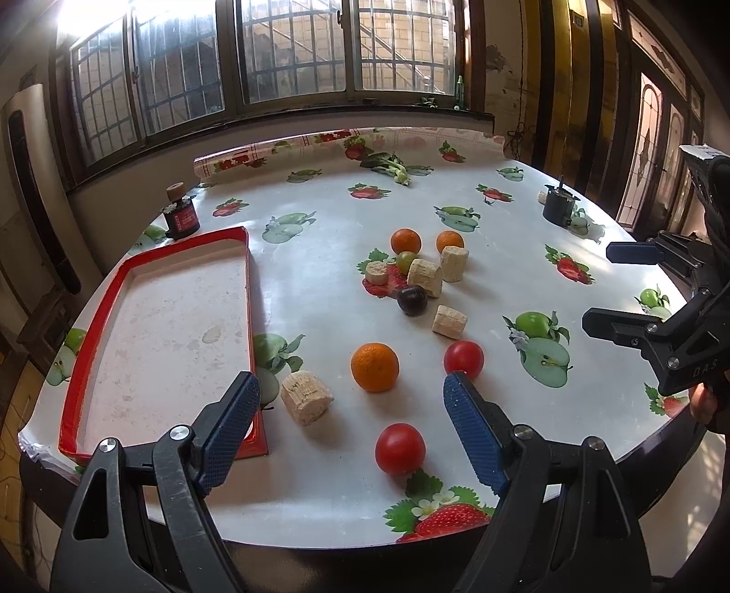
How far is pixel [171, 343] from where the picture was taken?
It's roughly 9 inches from the lens.
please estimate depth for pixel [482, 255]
13 inches.
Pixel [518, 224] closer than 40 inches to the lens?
yep
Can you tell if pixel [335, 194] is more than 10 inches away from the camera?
yep
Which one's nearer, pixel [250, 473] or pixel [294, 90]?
Pixel [250, 473] is in front.
